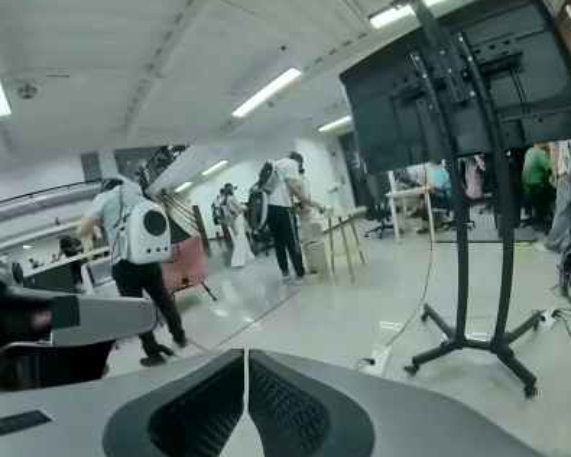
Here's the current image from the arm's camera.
Give the depth of the point at <129, 253> relative to the camera. (Unit: cm) Reply in plain English.
From the lens, the point at <129, 253> is about 119 centimetres away.
distance camera the point at <398, 104>
(Unit: cm) Reply in plain English.
Seen from the camera, the point at <398, 104> lies at a depth of 107 centimetres.
For the point at <438, 226> and the point at <295, 266>, which is farther from the camera? Reply in plain English.
Looking at the point at <438, 226> and the point at <295, 266>, the one further back is the point at <438, 226>.
What's the distance to the point at <408, 281> from the camera position in cm? Reply in plain English.
From the lens, the point at <408, 281> is about 198 centimetres away.
depth of the point at <308, 133>
(Unit: cm) Reply in plain English.
By my estimate, the point at <308, 133> is 501 centimetres from the camera.
How far is the point at <198, 155> from me, looking through this camera in cm? Reply in plain English.
Seen from the camera, the point at <198, 155> lies at a depth of 473 centimetres.
Next, the distance between the point at <438, 226> and the point at <398, 104>. (Unit: cm) Reply in plain English.
The point at <438, 226> and the point at <398, 104> are 300 centimetres apart.
